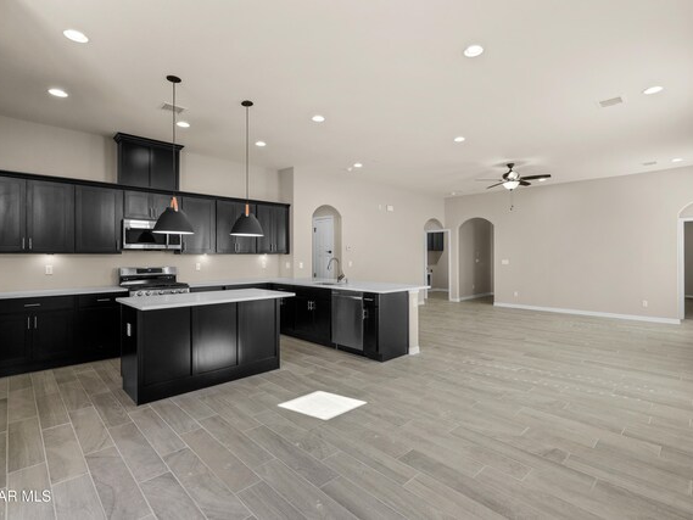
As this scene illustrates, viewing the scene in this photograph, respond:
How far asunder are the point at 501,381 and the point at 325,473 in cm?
242

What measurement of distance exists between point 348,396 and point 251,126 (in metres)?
3.62

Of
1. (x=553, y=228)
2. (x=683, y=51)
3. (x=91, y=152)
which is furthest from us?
(x=553, y=228)

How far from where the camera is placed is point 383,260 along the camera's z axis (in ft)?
28.5

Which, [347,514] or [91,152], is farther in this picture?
[91,152]

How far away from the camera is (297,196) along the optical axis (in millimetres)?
7082

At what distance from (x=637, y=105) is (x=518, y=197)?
5.15 metres

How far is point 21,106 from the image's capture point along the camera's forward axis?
435 centimetres

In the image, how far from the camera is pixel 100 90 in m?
3.88

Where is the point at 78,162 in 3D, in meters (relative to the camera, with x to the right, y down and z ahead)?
(-3.74, -1.36, 5.21)

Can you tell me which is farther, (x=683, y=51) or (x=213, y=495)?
(x=683, y=51)

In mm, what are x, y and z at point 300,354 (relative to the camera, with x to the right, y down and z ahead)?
(-627, 1305, 5034)

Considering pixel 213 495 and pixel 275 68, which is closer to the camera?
pixel 213 495

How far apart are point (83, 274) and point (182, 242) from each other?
134cm

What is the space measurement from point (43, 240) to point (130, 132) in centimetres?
179

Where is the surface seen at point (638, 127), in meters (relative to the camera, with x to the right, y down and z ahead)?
(3.91, -1.77, 4.78)

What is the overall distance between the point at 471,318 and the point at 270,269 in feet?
14.2

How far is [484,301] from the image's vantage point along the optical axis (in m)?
10.5

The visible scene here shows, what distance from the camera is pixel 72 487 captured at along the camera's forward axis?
2.19 metres

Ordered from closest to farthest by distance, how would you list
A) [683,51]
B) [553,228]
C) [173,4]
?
[173,4], [683,51], [553,228]

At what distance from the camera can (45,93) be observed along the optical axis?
3977 millimetres

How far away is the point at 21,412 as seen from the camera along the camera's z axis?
10.7ft

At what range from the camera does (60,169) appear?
5.06 m
